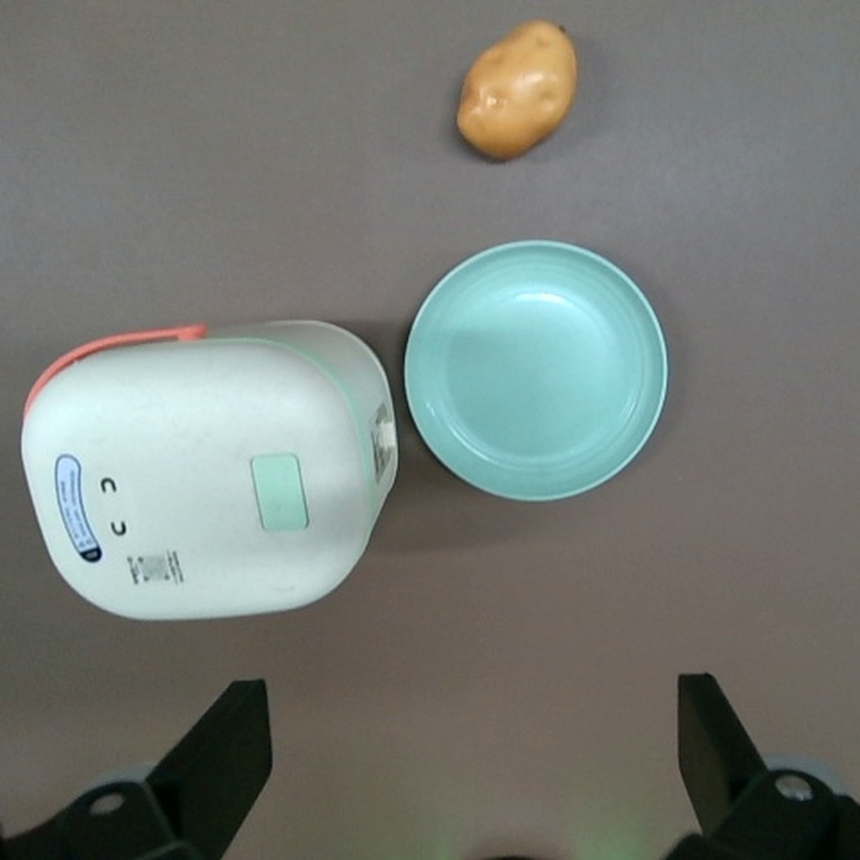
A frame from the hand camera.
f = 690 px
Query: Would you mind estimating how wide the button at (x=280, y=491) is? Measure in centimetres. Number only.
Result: 2.5
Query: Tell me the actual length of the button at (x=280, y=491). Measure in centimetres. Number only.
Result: 4.5
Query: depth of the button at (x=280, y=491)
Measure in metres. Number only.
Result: 0.379
